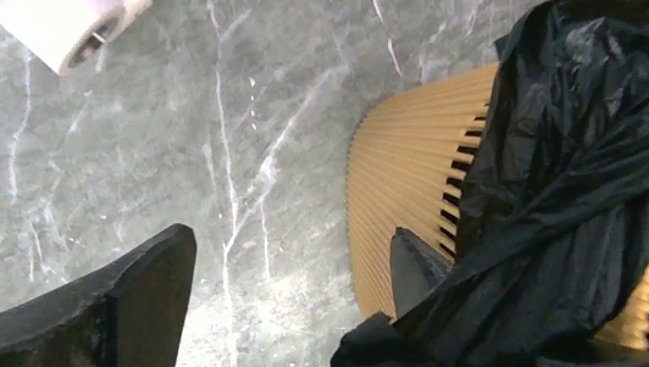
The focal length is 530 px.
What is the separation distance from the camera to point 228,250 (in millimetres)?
375

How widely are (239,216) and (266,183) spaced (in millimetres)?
30

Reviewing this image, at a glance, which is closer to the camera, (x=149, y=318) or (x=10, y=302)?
(x=149, y=318)

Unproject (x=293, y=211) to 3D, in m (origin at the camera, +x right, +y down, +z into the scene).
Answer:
(-0.023, 0.020, 0.379)

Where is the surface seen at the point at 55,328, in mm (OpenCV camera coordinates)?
(-39, 21, 76)

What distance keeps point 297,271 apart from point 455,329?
309mm

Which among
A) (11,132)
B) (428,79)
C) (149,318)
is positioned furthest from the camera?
(428,79)

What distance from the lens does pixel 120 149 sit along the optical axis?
352mm

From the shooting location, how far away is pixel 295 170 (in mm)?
375

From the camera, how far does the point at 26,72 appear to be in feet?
1.098

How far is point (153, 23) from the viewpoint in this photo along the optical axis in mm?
344

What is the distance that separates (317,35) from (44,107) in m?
0.189

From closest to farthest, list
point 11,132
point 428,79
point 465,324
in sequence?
point 465,324 < point 11,132 < point 428,79

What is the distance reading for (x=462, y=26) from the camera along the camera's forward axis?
382 millimetres

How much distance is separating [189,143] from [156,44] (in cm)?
6.9

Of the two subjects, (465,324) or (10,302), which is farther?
(10,302)

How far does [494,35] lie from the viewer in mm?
387

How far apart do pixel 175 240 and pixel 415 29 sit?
0.294m

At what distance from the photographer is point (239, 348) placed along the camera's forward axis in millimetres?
387

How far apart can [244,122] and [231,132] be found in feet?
0.038

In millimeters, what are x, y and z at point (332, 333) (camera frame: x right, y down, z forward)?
(6, 112, 397)

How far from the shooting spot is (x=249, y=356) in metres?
0.389

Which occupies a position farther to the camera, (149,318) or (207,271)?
(207,271)
